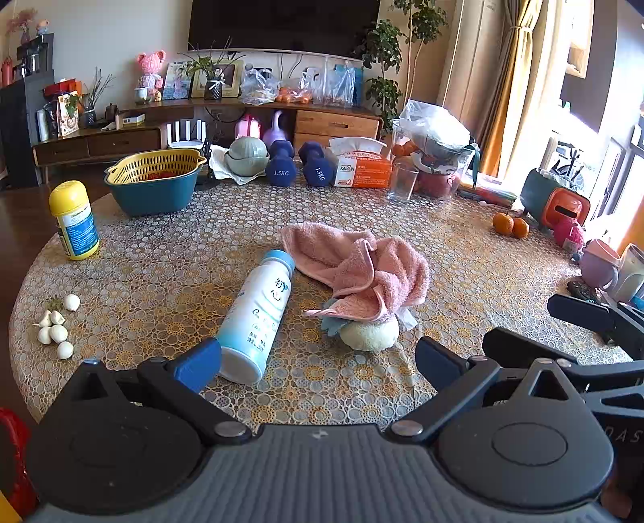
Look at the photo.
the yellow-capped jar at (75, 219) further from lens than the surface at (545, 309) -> no
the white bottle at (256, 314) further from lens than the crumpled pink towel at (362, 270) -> no
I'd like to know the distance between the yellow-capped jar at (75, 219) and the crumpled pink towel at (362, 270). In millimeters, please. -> roughly 386 millimeters
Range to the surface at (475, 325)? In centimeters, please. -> Estimated at 35.4 centimeters.
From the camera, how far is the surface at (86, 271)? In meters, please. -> Depth: 0.334 meters.
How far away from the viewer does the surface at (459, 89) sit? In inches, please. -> The surface at (459, 89) sits about 58.3 inches away.
